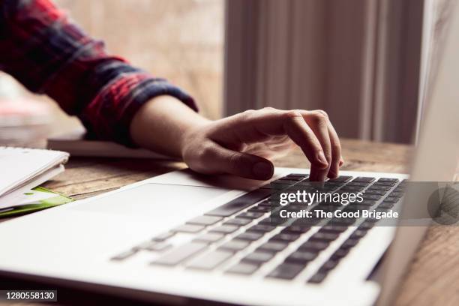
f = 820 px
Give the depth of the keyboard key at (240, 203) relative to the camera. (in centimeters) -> 71.2 cm
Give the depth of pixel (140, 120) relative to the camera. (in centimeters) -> 104.0 cm
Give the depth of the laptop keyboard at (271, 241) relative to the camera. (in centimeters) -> 59.2 cm
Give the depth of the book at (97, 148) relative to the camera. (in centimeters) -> 108.1 cm
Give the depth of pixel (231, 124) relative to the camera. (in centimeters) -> 87.1 cm
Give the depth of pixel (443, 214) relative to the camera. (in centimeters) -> 74.8 cm
